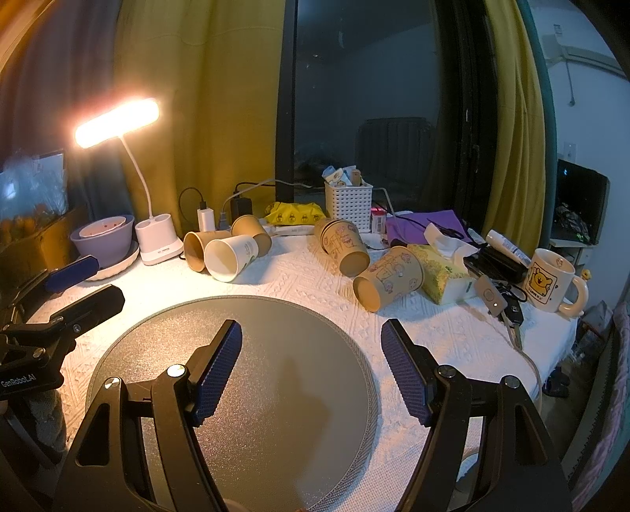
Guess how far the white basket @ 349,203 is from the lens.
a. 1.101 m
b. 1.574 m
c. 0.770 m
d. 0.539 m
d
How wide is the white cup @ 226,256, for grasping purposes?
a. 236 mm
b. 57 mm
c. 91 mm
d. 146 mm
c
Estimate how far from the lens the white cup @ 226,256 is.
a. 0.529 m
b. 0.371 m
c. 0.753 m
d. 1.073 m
b
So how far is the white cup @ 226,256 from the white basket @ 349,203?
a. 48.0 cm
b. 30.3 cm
b
